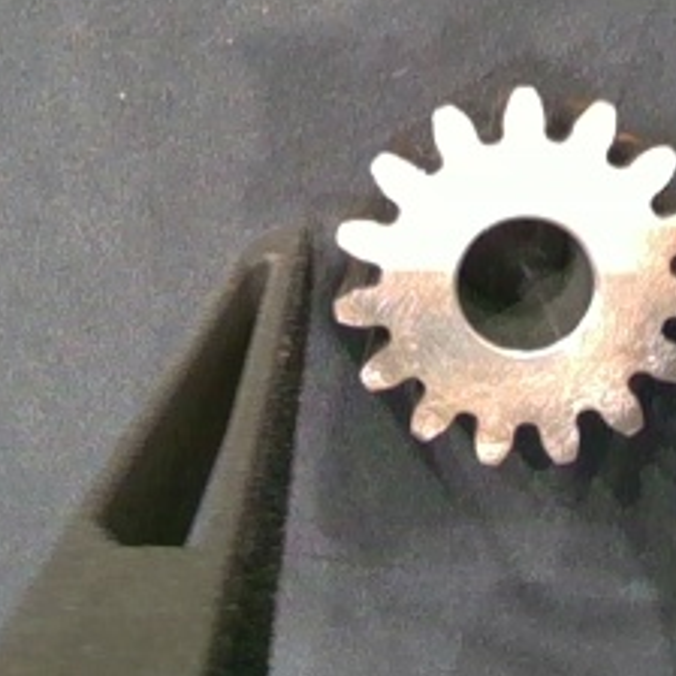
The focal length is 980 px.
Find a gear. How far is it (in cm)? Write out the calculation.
Location: (544, 182)
Edge pixels: (526, 89), (526, 424)
Apparent span = 424 − 89 = 335 px
True span ≈ 3.9 cm
Depth = focal length × true span ÷ apparent span = 980 × 3.9 ÷ 335 = 11.4 cm
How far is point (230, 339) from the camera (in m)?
0.102
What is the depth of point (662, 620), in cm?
14.3
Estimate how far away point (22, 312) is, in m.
0.132
